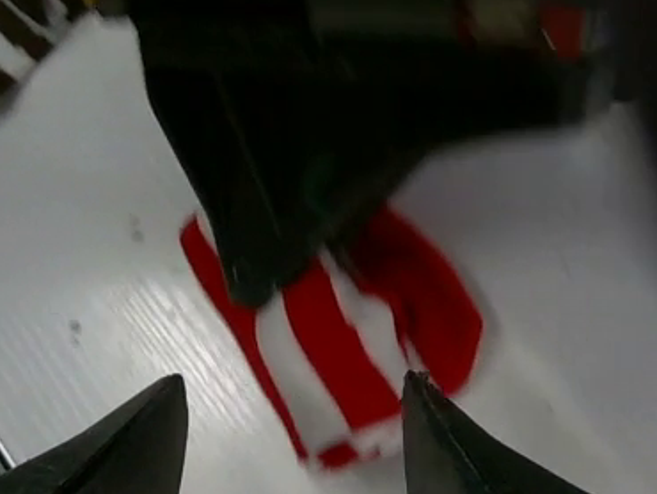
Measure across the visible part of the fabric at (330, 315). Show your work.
True size ≈ 6.7 cm
Edges: (248, 362), (438, 254)
Size in the image = √((438 - 248)² + (362 - 254)²) = 219 px
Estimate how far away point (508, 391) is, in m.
0.221
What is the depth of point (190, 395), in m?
0.235
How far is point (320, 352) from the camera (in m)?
0.188
